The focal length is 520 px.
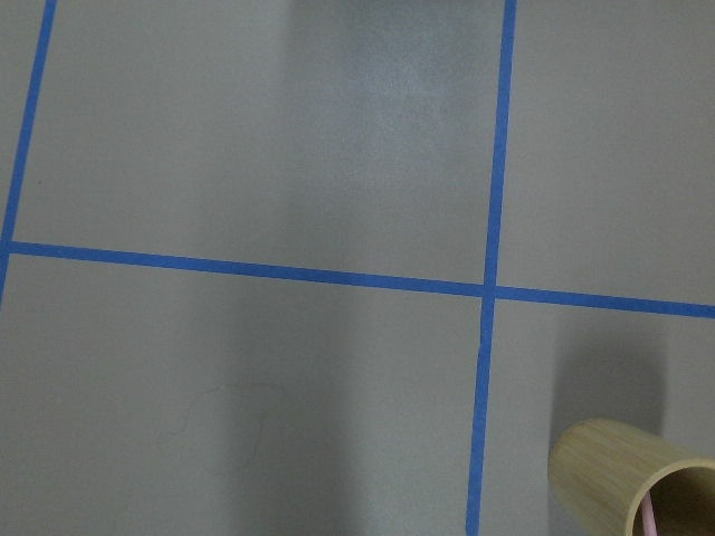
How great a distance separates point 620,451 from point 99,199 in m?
0.425

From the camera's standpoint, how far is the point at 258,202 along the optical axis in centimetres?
42.1

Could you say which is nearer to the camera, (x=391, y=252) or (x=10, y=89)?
(x=391, y=252)

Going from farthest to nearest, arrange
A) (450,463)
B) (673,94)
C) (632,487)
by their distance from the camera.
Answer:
(673,94)
(450,463)
(632,487)

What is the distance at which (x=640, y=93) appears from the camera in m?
0.420

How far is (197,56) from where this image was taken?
43.7 cm

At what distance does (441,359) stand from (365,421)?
0.250 ft

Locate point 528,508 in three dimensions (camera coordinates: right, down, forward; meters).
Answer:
(0.128, 0.182, 0.387)

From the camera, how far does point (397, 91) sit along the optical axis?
16.83 inches

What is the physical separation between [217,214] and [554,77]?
0.979 feet

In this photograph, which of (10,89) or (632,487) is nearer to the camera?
(632,487)

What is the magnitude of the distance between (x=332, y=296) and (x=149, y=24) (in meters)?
0.282

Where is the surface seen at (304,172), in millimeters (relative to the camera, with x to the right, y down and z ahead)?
(-45, -77, 423)

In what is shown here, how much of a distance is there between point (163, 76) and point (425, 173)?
0.235 m

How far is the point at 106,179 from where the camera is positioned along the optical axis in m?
0.428

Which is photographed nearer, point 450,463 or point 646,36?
point 450,463

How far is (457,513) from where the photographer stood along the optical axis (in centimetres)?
38.9

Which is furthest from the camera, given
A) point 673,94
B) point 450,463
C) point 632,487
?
point 673,94

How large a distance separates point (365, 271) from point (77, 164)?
0.257 meters

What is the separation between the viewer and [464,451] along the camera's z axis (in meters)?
0.394

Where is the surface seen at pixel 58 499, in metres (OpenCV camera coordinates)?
(-0.234, 0.182, 0.400)

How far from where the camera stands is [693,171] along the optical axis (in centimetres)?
41.1

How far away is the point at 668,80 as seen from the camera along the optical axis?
420 mm
